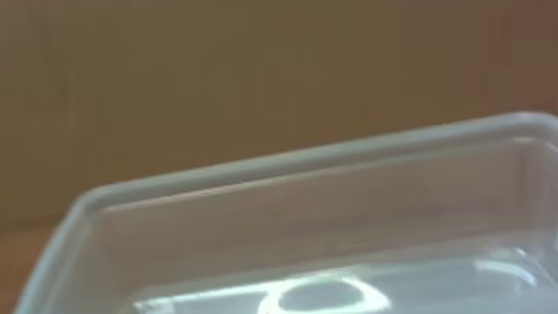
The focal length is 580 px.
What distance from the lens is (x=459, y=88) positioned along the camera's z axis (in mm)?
619

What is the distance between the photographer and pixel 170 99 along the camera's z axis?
0.589 meters

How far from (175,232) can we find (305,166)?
0.340ft

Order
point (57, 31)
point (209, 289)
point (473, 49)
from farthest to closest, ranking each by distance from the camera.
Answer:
point (473, 49)
point (57, 31)
point (209, 289)

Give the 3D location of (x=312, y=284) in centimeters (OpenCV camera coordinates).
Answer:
(2.4, 9.4, 43.1)

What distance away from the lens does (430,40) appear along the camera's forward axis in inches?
23.55

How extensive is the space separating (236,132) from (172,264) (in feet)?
0.705

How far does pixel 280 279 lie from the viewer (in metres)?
0.437

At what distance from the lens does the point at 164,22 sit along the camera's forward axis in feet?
1.836

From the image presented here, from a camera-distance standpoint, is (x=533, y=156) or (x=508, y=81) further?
(x=508, y=81)

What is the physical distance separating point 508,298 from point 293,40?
15.13 inches

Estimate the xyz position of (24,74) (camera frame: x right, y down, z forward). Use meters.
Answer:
(-0.257, -0.086, 0.560)

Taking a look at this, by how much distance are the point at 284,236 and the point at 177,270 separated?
0.277ft

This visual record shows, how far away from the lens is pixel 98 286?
383 millimetres

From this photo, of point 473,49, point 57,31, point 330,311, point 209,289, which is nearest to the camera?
point 330,311

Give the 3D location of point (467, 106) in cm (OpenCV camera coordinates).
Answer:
(18.3, -4.8, 62.8)

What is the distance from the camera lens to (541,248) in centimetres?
42.2

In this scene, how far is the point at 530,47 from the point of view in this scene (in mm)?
612

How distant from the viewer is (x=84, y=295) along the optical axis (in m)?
0.356

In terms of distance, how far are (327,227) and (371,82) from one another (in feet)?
0.735

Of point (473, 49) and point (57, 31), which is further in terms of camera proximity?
point (473, 49)

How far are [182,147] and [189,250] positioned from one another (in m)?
0.206

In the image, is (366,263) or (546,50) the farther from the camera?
(546,50)
